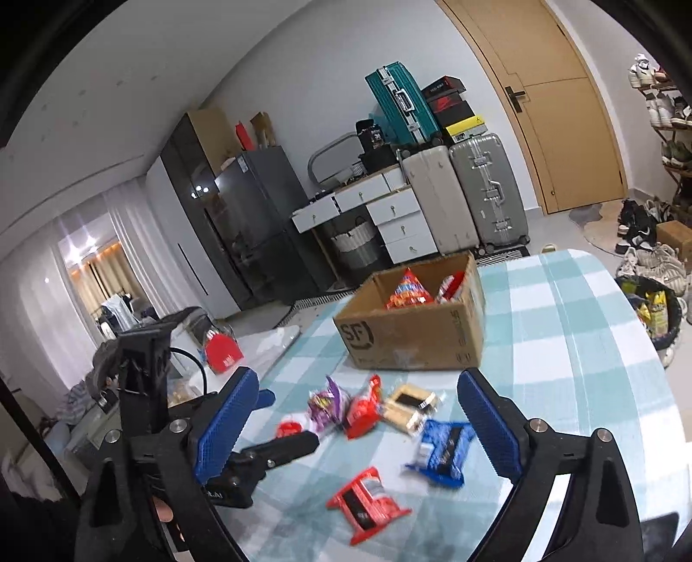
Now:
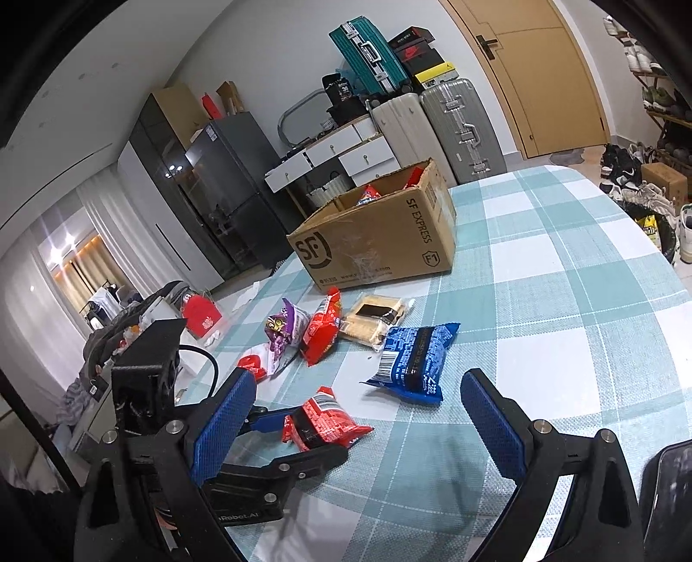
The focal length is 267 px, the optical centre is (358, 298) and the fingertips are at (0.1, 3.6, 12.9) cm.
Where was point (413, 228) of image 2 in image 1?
[451, 332]
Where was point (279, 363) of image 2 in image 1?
[321, 434]
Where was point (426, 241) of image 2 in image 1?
[461, 344]
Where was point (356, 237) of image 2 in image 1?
[399, 332]
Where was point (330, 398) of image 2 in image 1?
[377, 483]
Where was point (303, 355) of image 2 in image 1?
[344, 430]
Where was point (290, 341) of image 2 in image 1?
[336, 420]
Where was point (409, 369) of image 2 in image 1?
[441, 460]
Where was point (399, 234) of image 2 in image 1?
[438, 335]
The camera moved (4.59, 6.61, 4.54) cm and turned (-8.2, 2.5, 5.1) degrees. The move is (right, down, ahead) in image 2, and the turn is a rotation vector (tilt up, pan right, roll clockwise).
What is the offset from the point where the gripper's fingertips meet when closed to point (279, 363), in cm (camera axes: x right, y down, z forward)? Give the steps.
Match in image 1: (321, 434)
Lens distortion: large, but it has little effect on this depth
With the camera's turn undone = (321, 434) rotated by (8.2, -2.5, -5.1) degrees = (322, 393)
Disparity in x = 322 - 279 = 43 px
Pixels from centre = 322 - 358 = -36 px
Depth = (focal length * move right - pixels from centre * move ahead) / disparity = (267 * 4.59 - (-36) * 4.54) / 43 = (1225.53 - (-163.44)) / 43 = 1388.97 / 43 = 32.3 cm
Right of the camera ≈ -10.1 cm
Down from the camera ≈ 8.3 cm
From the fingertips = (right, down, depth) - fingertips = (-10.1, 8.3, 32.3) - (0.1, 3.6, 12.9) = (-10.2, 4.7, 19.4) cm
Would the fingertips close on that exact spot? no
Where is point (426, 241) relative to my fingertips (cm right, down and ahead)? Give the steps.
Match in image 1: (461, 344)
Lens distortion: too large to triangulate
Depth by eye ≈ 29.2 cm
Right of the camera ≈ 7.7 cm
Down from the camera ≈ -6.6 cm
From the fingertips = (right, down, depth) - fingertips = (7.7, -6.6, 29.2) - (0.1, 3.6, 12.9) = (7.6, -10.2, 16.3) cm
Would the fingertips close on that exact spot? no
